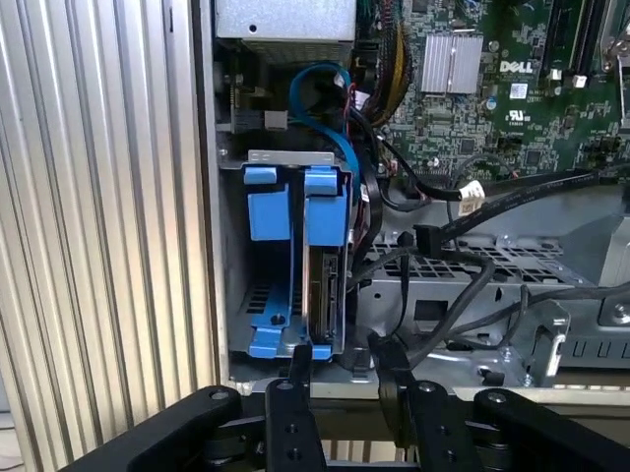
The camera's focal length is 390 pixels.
How much is the distance from the black plug at pixel x=425, y=239 to pixel x=562, y=95? Measure in cm. 23.2
Estimate the camera's range to pixel x=191, y=110. Measure in cm. 34.0
Is the black plug at pixel x=425, y=239 or the disk at pixel x=323, y=291 the nearer one? black plug
For this image, is the camera closer to pixel x=123, y=312 or not, when compared with pixel x=579, y=123? True or false? false
Let me check the distance from pixel x=123, y=312 to the disk at pixel x=323, y=291. Measure in cm. 27.2
